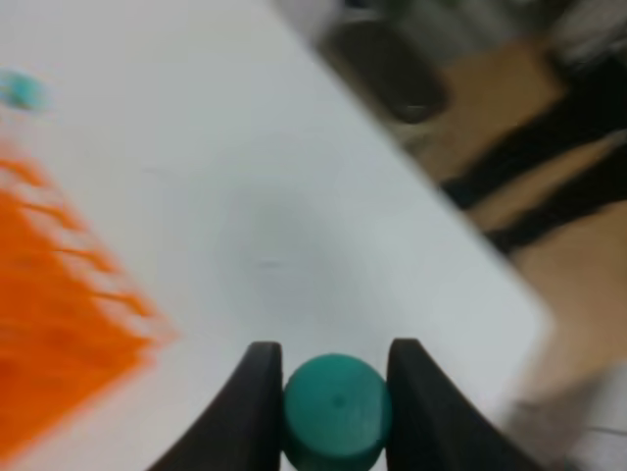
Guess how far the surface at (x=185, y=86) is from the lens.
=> About 0.638 m from the camera.
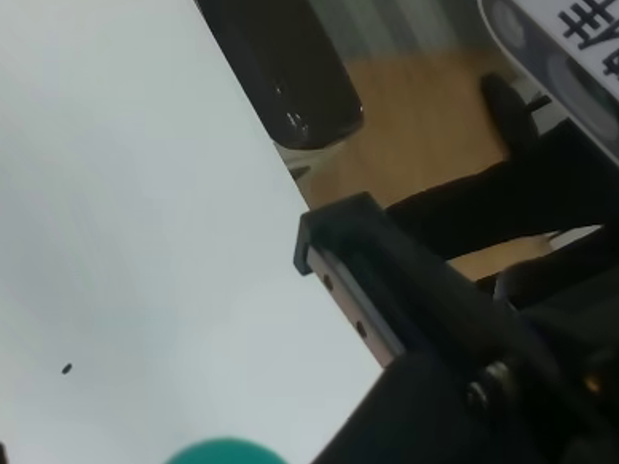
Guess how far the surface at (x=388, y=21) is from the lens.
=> About 2.897 m from the camera.
